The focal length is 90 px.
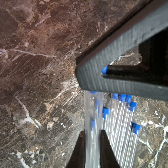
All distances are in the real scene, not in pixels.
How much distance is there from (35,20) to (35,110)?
0.18 m

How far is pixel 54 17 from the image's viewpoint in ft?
0.70

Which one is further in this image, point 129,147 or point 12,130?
point 129,147

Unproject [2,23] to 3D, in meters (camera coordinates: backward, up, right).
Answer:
(-0.196, 0.113, -0.160)

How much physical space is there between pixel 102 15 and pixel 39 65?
0.19m

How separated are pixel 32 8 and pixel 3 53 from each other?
0.11 metres

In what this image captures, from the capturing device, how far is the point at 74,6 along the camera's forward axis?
22.4 centimetres

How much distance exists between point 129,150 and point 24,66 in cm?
28.3

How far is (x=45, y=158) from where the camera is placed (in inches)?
7.31

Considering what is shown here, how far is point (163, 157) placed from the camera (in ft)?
0.74

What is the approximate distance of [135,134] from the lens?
0.22m

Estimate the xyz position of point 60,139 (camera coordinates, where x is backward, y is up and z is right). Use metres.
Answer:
(-0.193, -0.103, -0.045)

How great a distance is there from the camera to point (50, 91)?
7.81 inches

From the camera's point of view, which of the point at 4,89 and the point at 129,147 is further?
the point at 129,147

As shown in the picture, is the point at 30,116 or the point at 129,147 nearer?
the point at 30,116

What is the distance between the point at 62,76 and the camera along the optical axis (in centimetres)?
20.5

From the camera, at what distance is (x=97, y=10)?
0.23 meters

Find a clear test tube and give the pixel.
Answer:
[93,115]
